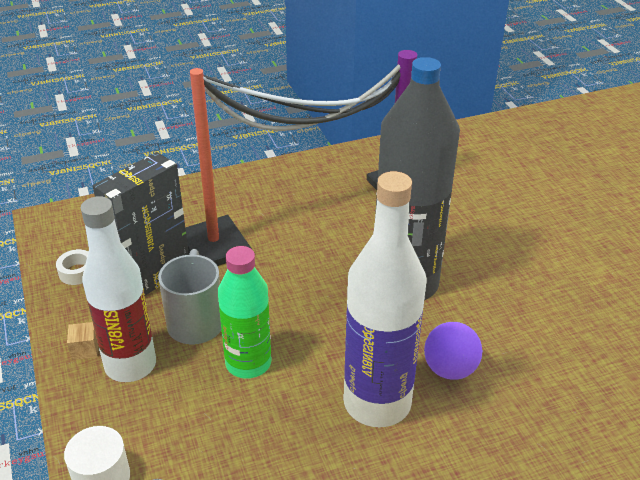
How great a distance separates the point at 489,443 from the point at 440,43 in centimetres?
149.0

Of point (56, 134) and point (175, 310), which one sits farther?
point (56, 134)

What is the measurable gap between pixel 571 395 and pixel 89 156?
5.899ft

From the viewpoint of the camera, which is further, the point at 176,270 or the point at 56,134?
the point at 56,134

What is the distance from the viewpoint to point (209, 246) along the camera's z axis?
109.2cm

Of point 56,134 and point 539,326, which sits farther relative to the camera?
point 56,134

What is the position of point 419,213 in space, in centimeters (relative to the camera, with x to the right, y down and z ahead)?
(11.4, -3.0, 93.9)

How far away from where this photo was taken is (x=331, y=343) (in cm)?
98.0

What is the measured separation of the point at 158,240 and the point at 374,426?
35.1cm

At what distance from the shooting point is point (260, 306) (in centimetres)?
87.5

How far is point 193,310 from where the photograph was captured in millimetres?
942

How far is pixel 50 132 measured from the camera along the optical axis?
248.3cm

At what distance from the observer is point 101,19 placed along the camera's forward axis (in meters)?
3.08

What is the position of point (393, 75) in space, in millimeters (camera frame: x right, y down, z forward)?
(97, -218, 1083)

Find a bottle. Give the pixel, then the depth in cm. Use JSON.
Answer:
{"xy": [244, 315], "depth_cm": 87.2}

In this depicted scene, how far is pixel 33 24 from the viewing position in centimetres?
304.3

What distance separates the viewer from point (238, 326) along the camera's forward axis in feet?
2.90

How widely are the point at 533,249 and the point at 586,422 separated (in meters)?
0.29
